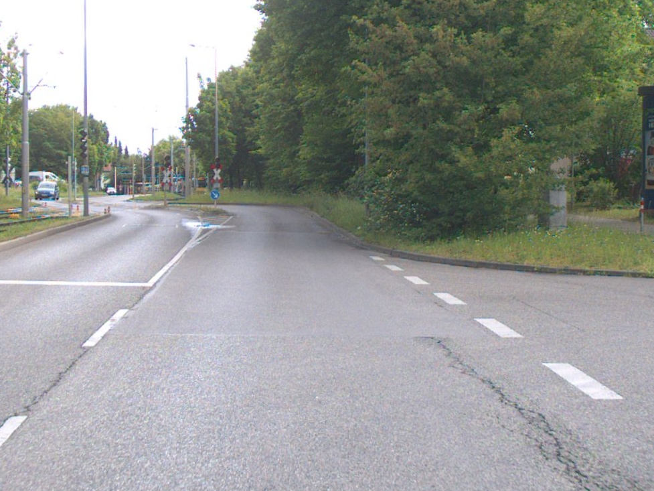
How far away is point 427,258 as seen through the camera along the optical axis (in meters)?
23.4

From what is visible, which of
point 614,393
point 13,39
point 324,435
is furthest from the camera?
point 13,39

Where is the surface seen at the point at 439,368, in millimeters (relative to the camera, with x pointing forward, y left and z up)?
(9105, -934, -973)

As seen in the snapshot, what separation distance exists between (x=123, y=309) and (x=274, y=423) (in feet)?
21.7

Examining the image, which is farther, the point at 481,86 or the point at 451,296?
the point at 481,86

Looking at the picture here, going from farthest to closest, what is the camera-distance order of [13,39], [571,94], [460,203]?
[13,39], [460,203], [571,94]

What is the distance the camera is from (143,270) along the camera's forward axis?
1904 centimetres

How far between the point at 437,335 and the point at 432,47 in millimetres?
15047

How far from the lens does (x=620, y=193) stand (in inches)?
1763

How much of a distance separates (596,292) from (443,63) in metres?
11.5

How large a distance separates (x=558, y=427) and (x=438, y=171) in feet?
64.7

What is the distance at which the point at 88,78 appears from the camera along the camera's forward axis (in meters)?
43.2

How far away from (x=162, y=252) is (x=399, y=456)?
58.7 feet

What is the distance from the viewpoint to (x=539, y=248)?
22.1 metres

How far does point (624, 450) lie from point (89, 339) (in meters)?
5.79

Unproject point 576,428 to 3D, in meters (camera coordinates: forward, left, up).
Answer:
(6.96, -1.58, -1.10)

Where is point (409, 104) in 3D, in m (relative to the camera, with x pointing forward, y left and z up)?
(26.79, -2.04, 3.34)

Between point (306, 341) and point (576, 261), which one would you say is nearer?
point (306, 341)

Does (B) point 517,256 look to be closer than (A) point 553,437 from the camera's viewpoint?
No

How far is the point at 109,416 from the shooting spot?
7.21m

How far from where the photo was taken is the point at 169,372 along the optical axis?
29.1 ft

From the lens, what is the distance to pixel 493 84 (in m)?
25.0

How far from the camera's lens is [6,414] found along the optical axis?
283 inches
